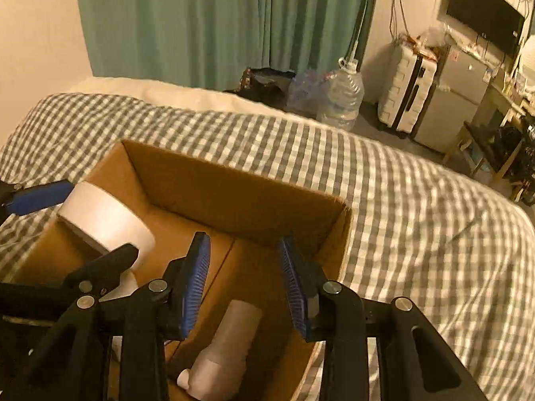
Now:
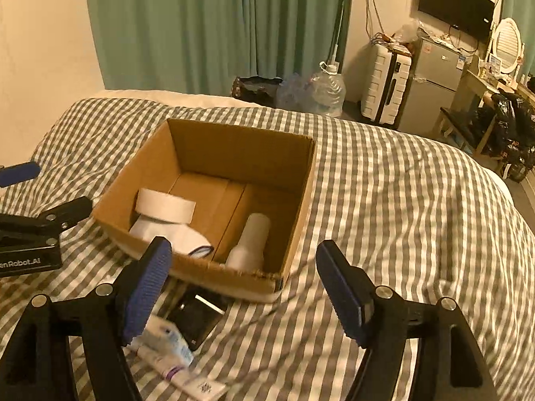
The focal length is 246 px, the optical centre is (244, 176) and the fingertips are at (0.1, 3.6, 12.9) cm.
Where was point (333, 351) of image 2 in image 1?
out of view
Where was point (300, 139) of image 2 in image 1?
[325, 196]
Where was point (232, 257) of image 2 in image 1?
[200, 369]
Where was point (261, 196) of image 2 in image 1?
[256, 259]
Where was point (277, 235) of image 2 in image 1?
[269, 336]
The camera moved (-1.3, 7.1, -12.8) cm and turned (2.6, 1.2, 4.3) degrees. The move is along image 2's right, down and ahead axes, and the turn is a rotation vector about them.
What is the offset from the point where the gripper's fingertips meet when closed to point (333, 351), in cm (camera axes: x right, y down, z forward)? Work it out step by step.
Match in image 1: out of view, so can't triangulate
Depth by eye ≈ 18.1 cm
Right of the camera ≈ 8.6 cm
Down from the camera ≈ 16.8 cm
Offset = (right, down, depth) − fingertips = (8.6, 16.8, 18.1) − (0.1, 3.6, 12.9) = (8.5, 13.2, 5.2) cm
If I closed now, would that point be between the fingertips? no
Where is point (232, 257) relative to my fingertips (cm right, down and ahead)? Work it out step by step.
Match in image 1: (200, 369)
Lens distortion: too large to triangulate
Depth by eye ≈ 26.9 cm
Right of the camera ≈ -1.3 cm
Down from the camera ≈ 9.2 cm
Offset = (right, down, depth) − fingertips = (-1.3, 9.2, 26.9) − (0.1, 3.6, 12.9) = (-1.4, 5.6, 14.0) cm
If I closed now, would that point be between the fingertips? no
